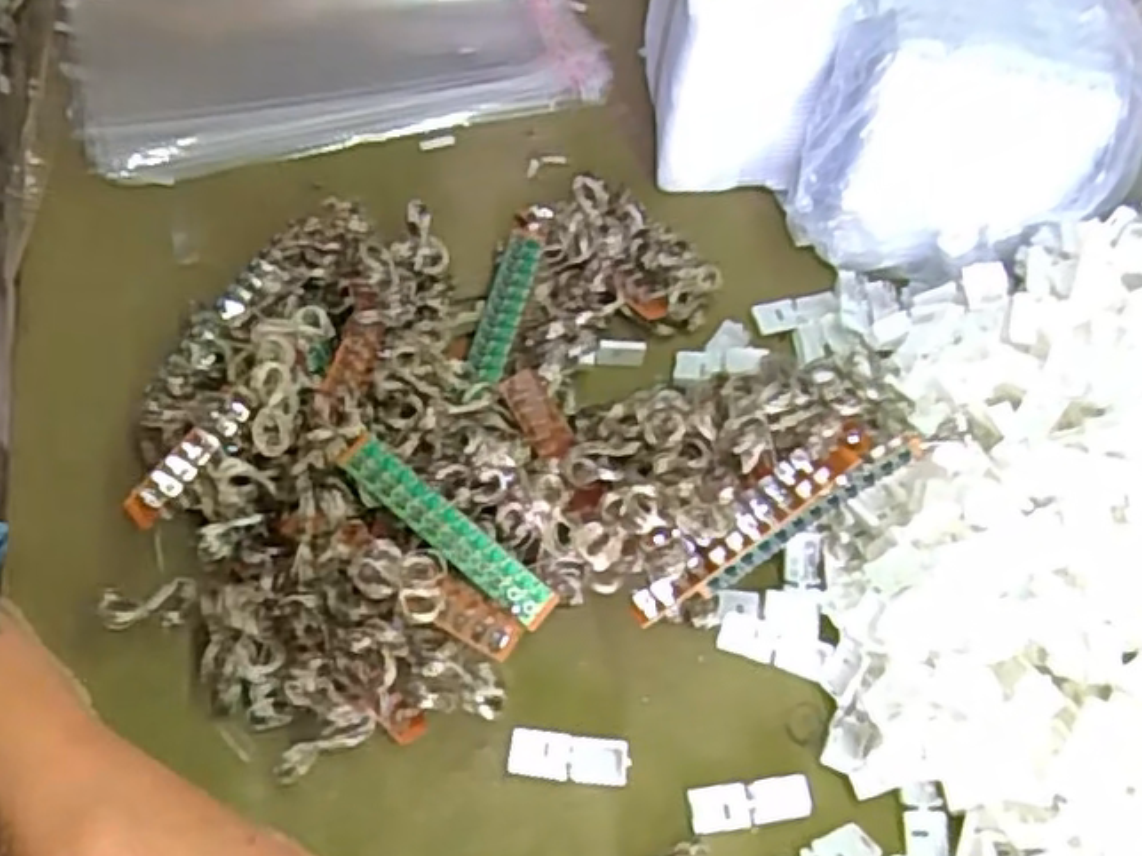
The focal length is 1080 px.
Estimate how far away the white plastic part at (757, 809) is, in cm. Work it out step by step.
Endpoints: (689, 814), (811, 795)
Real size ~ 5.7 cm
Apparent size = sqrt((811 - 689)**2 + (814 - 795)**2) = 123 px
Depth = focal length * real size / apparent size = 1080 * 5.7 / 123 = 50.0 cm
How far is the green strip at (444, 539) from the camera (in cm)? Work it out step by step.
Endpoints: (348, 448), (545, 619)
Real size ~ 12.8 cm
Apparent size = sqrt((545 - 348)**2 + (619 - 448)**2) = 261 px
Depth = focal length * real size / apparent size = 1080 * 12.8 / 261 = 53.0 cm
